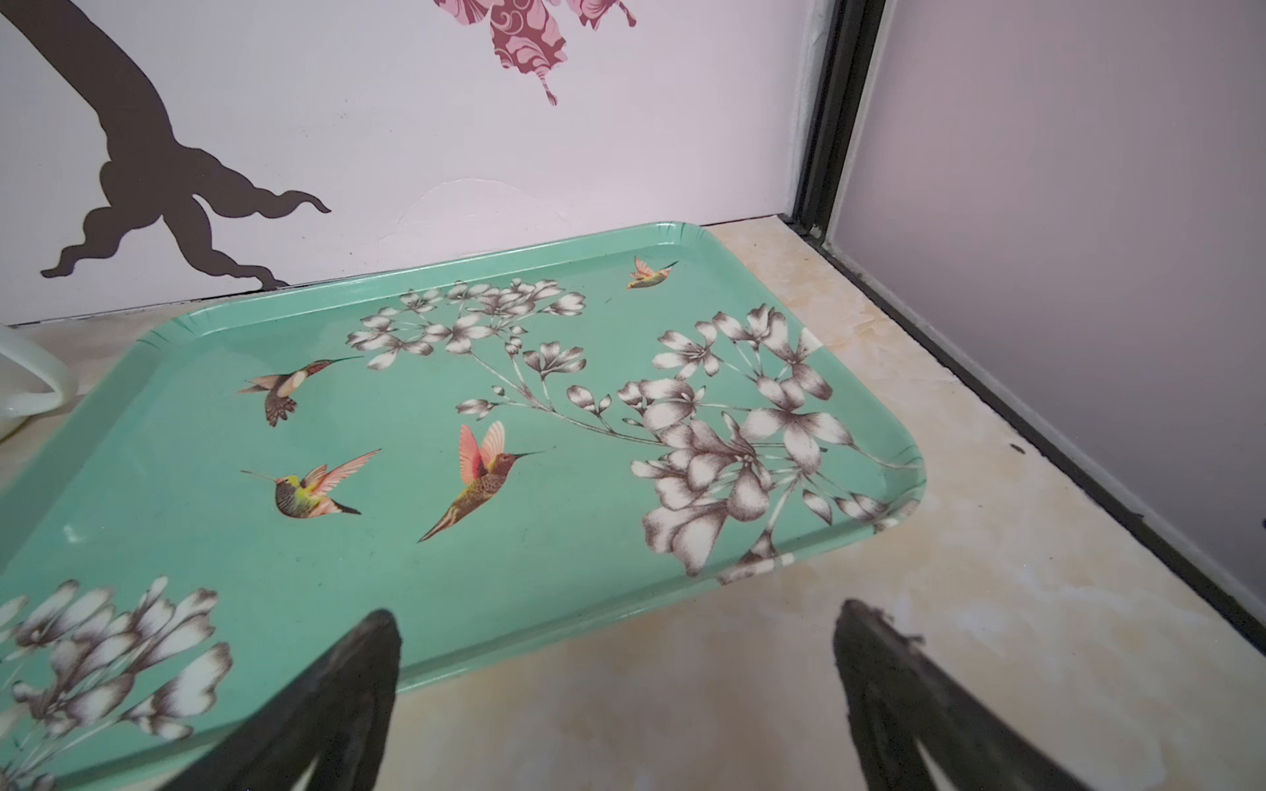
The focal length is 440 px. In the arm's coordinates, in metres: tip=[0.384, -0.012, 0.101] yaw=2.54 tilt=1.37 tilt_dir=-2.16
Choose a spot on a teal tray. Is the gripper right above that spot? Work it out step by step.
Teal tray: at (205, 445)
Spot straight below the gripper: (629, 755)
Gap right in the picture ≈ -0.244 m
Gap up in the picture ≈ 0.140 m
Picture right, in the arm's axes = (cos(yaw), sin(yaw)) = (cos(2.54), sin(2.54)) = (-0.824, 0.566)
Picture up, in the arm's axes = (-sin(yaw), cos(yaw)) = (-0.566, -0.824)
Move = gap right · picture right + gap up · picture up = -0.244 · (-0.824, 0.566) + 0.140 · (-0.566, -0.824) = (0.122, -0.253) m
Target = tip + move = (0.384, -0.012) + (0.122, -0.253) = (0.506, -0.265) m
Length of the move = √(0.122² + (-0.253)²) = 0.281 m
Lined up (within 0.02 m)? 0.281 ≥ 0.02, so no
